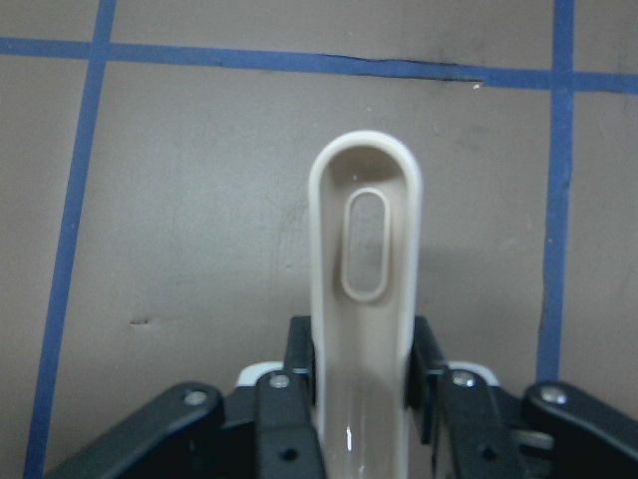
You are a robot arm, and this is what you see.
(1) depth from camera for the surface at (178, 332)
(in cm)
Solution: 23.0
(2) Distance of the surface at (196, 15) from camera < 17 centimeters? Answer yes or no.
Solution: no
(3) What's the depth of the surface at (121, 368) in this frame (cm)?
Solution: 23.1
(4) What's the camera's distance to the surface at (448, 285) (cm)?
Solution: 21.9
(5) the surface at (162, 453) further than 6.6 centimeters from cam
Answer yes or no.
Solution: yes
